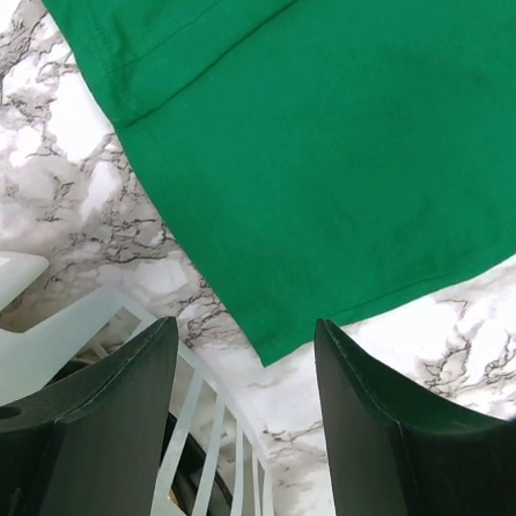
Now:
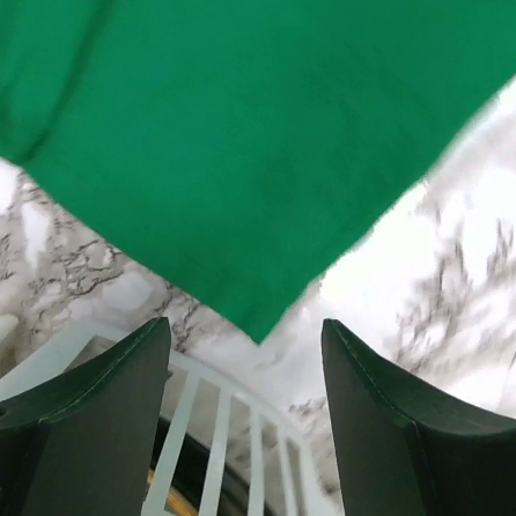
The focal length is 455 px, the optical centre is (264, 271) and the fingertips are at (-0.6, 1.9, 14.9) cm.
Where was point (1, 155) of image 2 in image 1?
[105, 113]
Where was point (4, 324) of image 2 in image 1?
[34, 265]
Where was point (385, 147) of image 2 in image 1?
[448, 240]
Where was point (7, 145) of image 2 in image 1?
[116, 107]
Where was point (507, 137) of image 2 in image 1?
out of view
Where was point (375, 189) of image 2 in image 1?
[424, 271]
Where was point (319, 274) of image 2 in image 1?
[344, 325]
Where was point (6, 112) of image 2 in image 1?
[129, 78]
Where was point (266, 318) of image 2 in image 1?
[281, 346]
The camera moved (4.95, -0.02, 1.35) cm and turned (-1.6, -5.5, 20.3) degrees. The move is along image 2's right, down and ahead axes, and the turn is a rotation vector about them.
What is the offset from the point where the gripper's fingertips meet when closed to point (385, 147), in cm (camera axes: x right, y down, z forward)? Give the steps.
Same point in image 1: (448, 240)
Lens distortion: small
Corrected for the turn = (448, 240) rotated by (1.6, 5.5, -20.3) degrees = (475, 153)
Shift in x = 475 − 385 = 90 px
Pixels from centre = 475 − 264 = 211 px
Depth = (focal length × move right − pixels from centre × move ahead) / shift = (455 × 4.95 − 211 × 1.35) / 90 = (2252.25 − 284.85) / 90 = 1967.4 / 90 = 21.9 cm
Right of the camera = (x − centre x) × depth / focal length = (385 − 264) × 21.9 / 455 = 5.8 cm
Down from the camera = (y − centre y) × depth / focal length = (147 − 271) × 21.9 / 455 = -6.0 cm
From the fingertips = (right, down, depth) − fingertips = (5.8, -6.0, 21.9) − (-0.6, 1.9, 14.9) = (6.4, -7.9, 7.0) cm
Between the fingers? no
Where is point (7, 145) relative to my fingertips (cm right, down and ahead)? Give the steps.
Same point in image 1: (116, 107)
Lens distortion: small
Corrected for the turn = (116, 107) rotated by (1.6, 5.5, -20.3) degrees = (113, 151)
Shift in x = 113 − 7 = 106 px
Pixels from centre = 113 − 264 = -151 px
Depth = (focal length × move right − pixels from centre × move ahead) / shift = (455 × 4.95 − (-151) × 1.35) / 106 = (2252.25 − (-203.85)) / 106 = 2456.1 / 106 = 23.2 cm
Right of the camera ≈ -13.3 cm
Down from the camera ≈ -6.5 cm
From the fingertips = (right, down, depth) − fingertips = (-13.3, -6.5, 23.2) − (-0.6, 1.9, 14.9) = (-12.7, -8.4, 8.3) cm
Between the fingers? no
